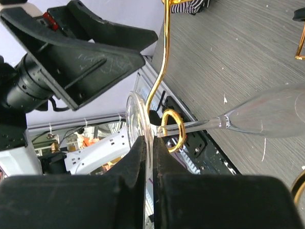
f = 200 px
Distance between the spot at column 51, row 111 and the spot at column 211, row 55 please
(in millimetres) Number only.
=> 600
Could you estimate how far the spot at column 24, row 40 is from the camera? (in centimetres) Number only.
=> 16.8
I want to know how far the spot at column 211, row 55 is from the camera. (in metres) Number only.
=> 0.458
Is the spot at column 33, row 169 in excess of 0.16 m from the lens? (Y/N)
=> Y
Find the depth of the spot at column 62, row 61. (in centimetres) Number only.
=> 18.6
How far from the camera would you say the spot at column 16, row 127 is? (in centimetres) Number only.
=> 28.2
